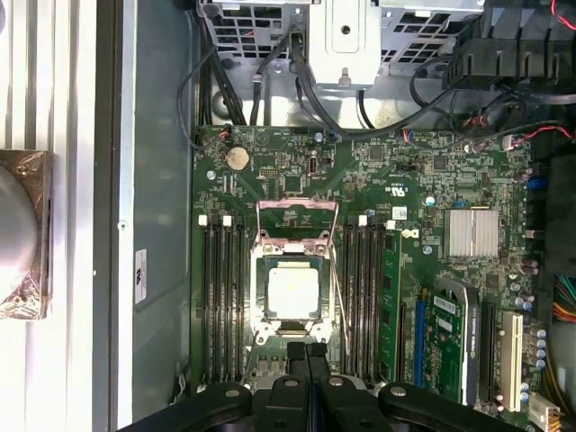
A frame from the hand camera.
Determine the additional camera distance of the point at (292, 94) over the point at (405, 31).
Roughly 6.1 cm
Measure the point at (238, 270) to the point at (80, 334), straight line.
Roughly 16.8 cm
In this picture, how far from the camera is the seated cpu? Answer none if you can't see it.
Roughly 31.0 cm
